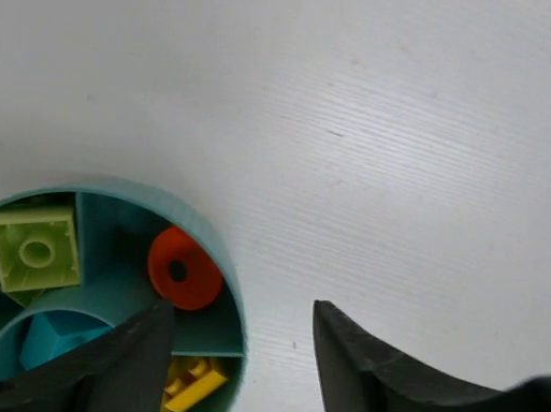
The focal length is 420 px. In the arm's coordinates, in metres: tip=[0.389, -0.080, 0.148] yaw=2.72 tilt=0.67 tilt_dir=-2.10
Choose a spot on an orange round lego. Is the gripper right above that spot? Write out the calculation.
Orange round lego: pixel (185, 276)
Where the gripper would land: (235, 277)
Offset right in the picture ≈ -0.026 m
Offset up in the picture ≈ -0.012 m
Picture right, in the arm's axes = (cos(yaw), sin(yaw)) = (cos(2.72), sin(2.72)) = (-0.912, 0.409)
Picture up, in the arm's axes = (-sin(yaw), cos(yaw)) = (-0.409, -0.912)
Move = offset right × picture right + offset up × picture up = -0.026 × (-0.912, 0.409) + (-0.012) × (-0.409, -0.912) = (0.029, 0.000) m
Target = tip + move = (0.389, -0.080) + (0.029, 0.000) = (0.418, -0.080) m
Distance to move = √(0.029² + 0.000²) = 0.029 m
Lined up (within 0.02 m)? 0.029 ≥ 0.02, so no
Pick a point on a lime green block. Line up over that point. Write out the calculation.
Lime green block: pixel (32, 240)
Where the gripper would land: (235, 277)
Offset right in the picture ≈ -0.084 m
Offset up in the picture ≈ 0.021 m
Picture right, in the arm's axes = (cos(yaw), sin(yaw)) = (cos(2.72), sin(2.72)) = (-0.912, 0.409)
Picture up, in the arm's axes = (-sin(yaw), cos(yaw)) = (-0.409, -0.912)
Move = offset right × picture right + offset up × picture up = -0.084 × (-0.912, 0.409) + 0.021 × (-0.409, -0.912) = (0.068, -0.054) m
Target = tip + move = (0.389, -0.080) + (0.068, -0.054) = (0.457, -0.134) m
Distance to move = √(0.068² + (-0.054)²) = 0.087 m
Lined up to begin with (within 0.02 m)? 0.087 ≥ 0.02, so no
